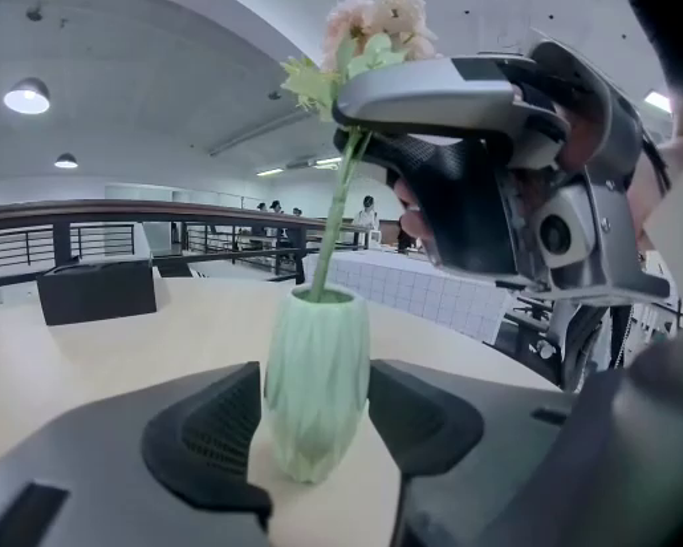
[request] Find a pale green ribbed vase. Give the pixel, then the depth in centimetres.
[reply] [313, 381], 7 centimeters
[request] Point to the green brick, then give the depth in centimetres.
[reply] can't see any green brick
